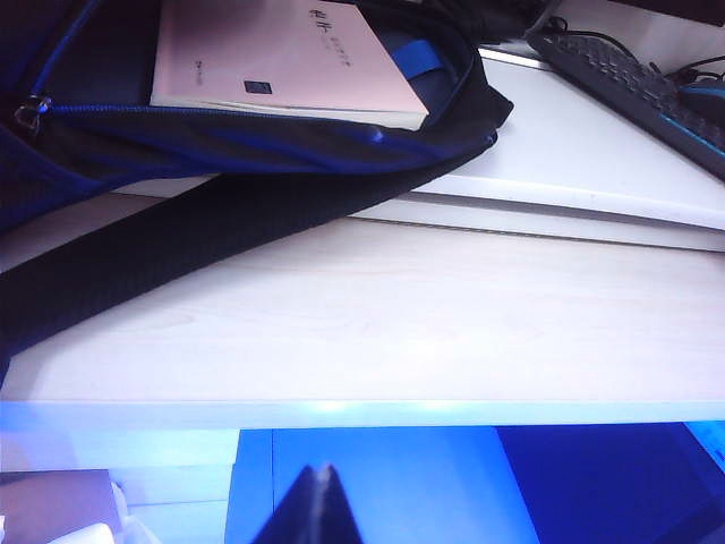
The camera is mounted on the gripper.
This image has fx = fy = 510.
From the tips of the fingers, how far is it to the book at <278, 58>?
Roughly 12.0 in.
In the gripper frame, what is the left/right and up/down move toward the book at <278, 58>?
Left 2.2 in; up 1.5 in.
